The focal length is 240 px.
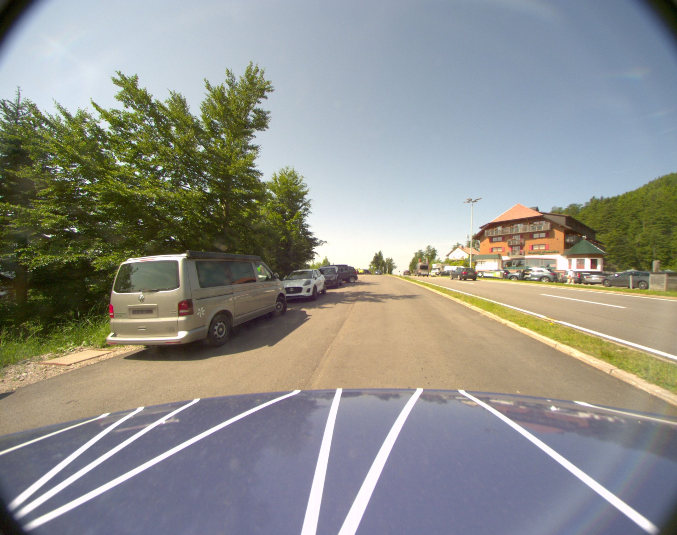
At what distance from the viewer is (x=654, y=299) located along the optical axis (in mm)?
10186

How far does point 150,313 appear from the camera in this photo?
416cm

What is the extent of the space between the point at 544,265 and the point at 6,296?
7857 cm

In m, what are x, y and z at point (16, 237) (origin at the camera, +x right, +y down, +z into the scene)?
(-9.40, -0.96, 6.92)

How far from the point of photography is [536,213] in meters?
57.4

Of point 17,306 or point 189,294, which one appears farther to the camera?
point 17,306

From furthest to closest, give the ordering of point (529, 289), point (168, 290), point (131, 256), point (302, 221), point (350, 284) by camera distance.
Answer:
1. point (350, 284)
2. point (302, 221)
3. point (529, 289)
4. point (131, 256)
5. point (168, 290)

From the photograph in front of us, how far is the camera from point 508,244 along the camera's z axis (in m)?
63.4

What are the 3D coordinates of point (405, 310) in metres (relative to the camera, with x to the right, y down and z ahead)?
(2.40, 1.48, 8.68)

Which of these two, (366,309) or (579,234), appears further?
(579,234)

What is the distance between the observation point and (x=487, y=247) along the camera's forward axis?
67.8 m

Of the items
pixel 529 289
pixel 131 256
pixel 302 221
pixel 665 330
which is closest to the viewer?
pixel 665 330

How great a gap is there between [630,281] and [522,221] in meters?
52.4

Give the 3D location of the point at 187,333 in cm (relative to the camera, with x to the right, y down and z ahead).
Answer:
(-274, 114, 427)

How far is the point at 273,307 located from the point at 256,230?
6398 millimetres

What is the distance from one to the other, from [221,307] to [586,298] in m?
14.8

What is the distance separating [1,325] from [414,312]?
14.6 meters

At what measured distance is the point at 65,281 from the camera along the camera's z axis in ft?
30.9

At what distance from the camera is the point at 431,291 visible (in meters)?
14.0

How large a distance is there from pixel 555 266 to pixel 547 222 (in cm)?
1063

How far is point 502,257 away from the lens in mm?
64071

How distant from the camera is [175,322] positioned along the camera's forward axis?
13.7ft

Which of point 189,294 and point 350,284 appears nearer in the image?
point 189,294
